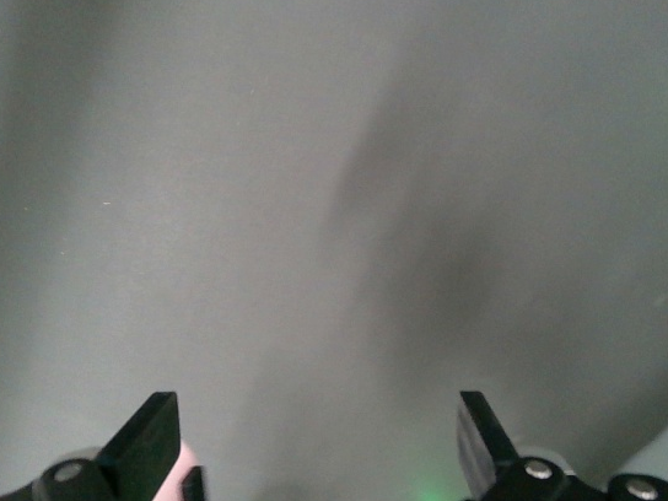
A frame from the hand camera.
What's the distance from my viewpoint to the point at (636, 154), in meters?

0.593 m

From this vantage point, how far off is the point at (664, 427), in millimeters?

785 mm

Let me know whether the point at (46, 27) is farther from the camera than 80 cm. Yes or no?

No

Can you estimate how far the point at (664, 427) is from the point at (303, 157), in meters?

0.746 m

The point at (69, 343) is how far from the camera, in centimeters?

70.5 cm

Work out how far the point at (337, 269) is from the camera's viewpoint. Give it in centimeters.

65.8 cm

